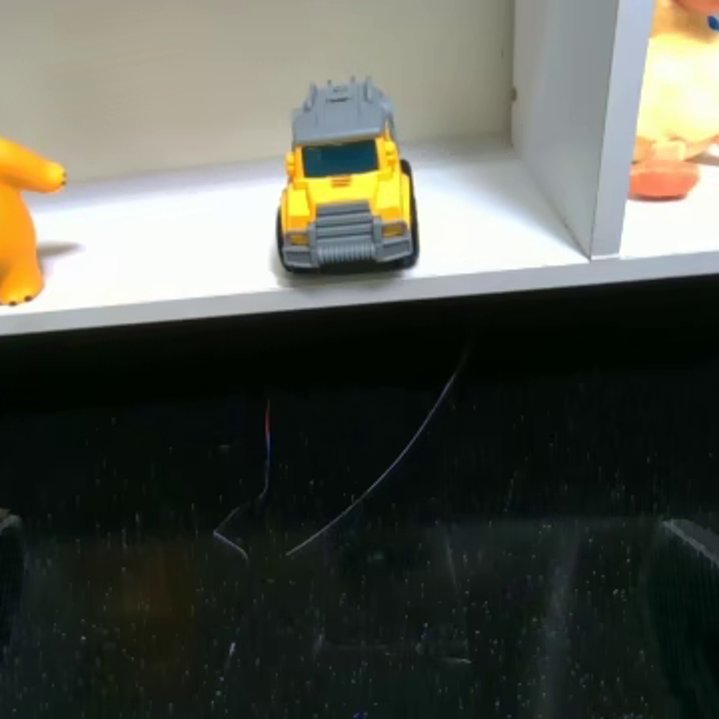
- To put the plush duck @ 690,80 dead centre, is aiming the camera a bit more to the right the correct fix?
= yes
- Moving the plush duck @ 690,80 only sideways to close the gap with the yellow truck @ 346,180, does it go right or left?
= left
